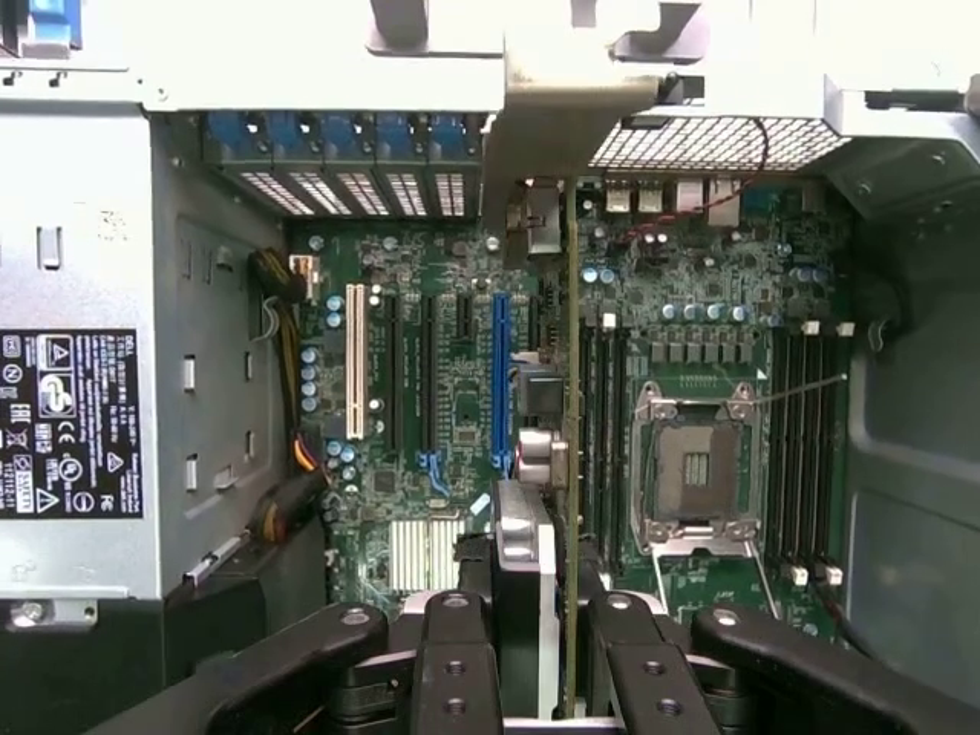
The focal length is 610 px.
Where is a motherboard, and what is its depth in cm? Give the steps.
Pixel: (712, 351)
Edge pixels: (301, 400), (843, 407)
Apparent size = sqrt((843 - 301)^2 + (407 - 400)^2) = 542 px
Actual size ≈ 31.7 cm
Distance = focal length * actual size / apparent size = 610 * 31.7 / 542 = 35.7 cm
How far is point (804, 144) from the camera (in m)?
0.267
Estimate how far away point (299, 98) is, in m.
0.193
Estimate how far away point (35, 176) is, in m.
0.197
